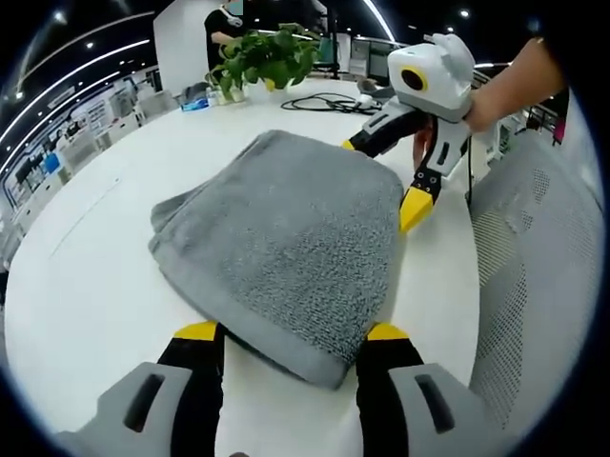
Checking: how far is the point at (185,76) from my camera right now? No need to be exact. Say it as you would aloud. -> Seventy-eight inches.
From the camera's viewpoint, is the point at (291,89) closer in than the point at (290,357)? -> No.
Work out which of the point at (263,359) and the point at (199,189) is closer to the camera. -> The point at (263,359).
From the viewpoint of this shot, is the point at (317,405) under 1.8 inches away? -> No.
